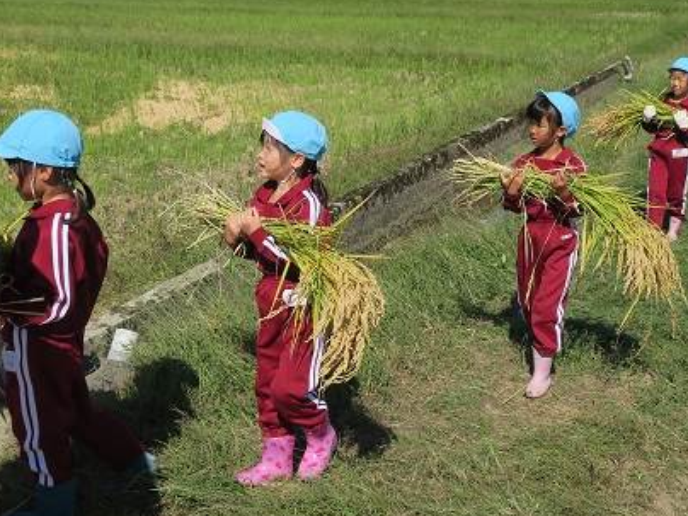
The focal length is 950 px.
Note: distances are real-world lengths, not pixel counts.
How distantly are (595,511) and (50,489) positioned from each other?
1.83 metres

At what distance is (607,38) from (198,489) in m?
21.0

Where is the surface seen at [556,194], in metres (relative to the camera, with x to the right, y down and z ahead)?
(0.93, -0.28, 4.15)

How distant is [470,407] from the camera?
4.20m

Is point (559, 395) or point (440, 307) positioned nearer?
point (559, 395)

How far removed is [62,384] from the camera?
305 centimetres

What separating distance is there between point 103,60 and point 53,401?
14630 mm

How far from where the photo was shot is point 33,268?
2.93 metres

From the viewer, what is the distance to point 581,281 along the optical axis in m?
5.78

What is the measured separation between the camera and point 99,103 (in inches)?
477

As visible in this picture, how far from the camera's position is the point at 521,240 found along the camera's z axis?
4.36 meters

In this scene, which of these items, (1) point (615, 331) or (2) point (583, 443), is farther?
(1) point (615, 331)

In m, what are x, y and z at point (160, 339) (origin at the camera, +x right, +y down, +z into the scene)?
(-0.84, 0.37, 4.45)

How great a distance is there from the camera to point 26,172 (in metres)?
2.98

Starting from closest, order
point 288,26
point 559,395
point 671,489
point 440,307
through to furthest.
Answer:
1. point 671,489
2. point 559,395
3. point 440,307
4. point 288,26

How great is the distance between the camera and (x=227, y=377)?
13.7ft

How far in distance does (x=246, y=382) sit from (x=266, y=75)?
11494 millimetres

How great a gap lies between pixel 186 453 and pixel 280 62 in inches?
548

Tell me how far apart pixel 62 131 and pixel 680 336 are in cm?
331

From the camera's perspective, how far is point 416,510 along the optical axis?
3341 millimetres

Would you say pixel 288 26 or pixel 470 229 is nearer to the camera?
pixel 470 229

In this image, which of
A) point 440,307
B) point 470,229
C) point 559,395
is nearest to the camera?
point 559,395

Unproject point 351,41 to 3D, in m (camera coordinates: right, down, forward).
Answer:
(0.18, -4.86, 21.24)
